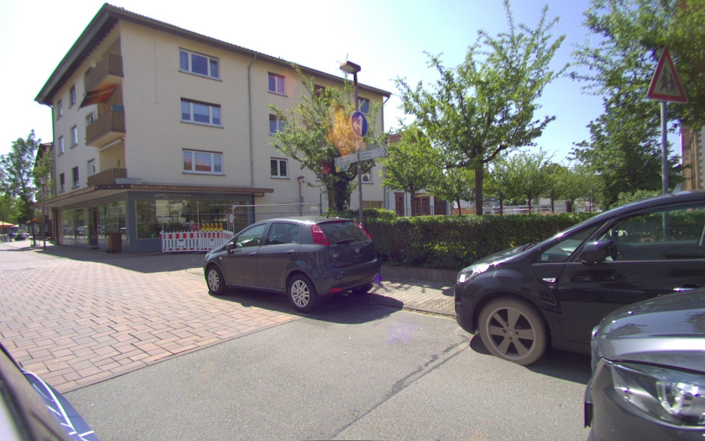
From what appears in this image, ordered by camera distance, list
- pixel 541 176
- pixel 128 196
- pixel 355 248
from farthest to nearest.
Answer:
1. pixel 541 176
2. pixel 128 196
3. pixel 355 248

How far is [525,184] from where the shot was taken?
70.8 feet

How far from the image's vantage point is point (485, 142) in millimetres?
7365

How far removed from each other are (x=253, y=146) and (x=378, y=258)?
1942 centimetres

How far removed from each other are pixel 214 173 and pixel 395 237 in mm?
17012

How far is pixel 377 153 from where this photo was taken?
26.7 feet

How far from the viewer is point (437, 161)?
830 cm

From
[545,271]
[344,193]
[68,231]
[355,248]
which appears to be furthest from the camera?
[68,231]

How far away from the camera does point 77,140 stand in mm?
25317

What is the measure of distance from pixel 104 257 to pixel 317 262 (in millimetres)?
16663

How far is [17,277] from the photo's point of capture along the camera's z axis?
34.8 feet

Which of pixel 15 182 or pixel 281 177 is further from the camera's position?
pixel 15 182

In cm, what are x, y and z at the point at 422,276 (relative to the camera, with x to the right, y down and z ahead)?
(157, 116, 760)

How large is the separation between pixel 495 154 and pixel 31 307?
935 centimetres

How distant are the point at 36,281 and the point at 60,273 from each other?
196 centimetres

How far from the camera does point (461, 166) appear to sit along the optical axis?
8.13 metres

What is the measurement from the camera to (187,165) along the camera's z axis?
21.6 meters

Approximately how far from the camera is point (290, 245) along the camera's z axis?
5.90 metres

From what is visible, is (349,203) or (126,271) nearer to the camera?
(349,203)

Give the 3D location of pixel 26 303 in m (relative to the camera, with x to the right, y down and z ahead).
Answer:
(-6.07, 1.56, 6.94)

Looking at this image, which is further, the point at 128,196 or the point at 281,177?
the point at 281,177

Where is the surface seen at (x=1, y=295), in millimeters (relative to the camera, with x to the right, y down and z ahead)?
(-7498, 1603, 7945)

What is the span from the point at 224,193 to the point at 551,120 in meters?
19.4
